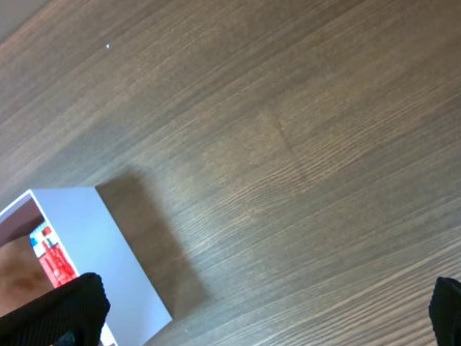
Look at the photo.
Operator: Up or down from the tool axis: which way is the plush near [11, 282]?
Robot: down
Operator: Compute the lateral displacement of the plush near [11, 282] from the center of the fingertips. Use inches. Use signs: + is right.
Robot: -10.5
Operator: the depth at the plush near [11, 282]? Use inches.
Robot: 13.6
